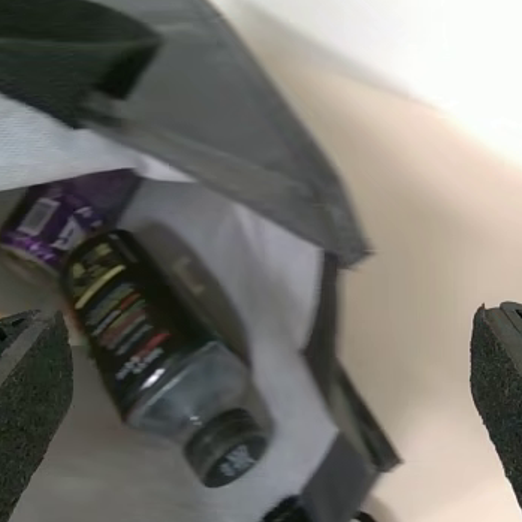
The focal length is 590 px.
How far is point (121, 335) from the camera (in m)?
0.303
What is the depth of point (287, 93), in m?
0.476
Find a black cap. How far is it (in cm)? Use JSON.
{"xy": [228, 446], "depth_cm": 28.0}
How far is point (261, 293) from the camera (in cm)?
32.6
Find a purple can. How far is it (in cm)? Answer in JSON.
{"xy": [62, 211], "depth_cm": 36.6}
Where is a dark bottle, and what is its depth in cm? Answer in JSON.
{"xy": [178, 386], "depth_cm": 28.4}
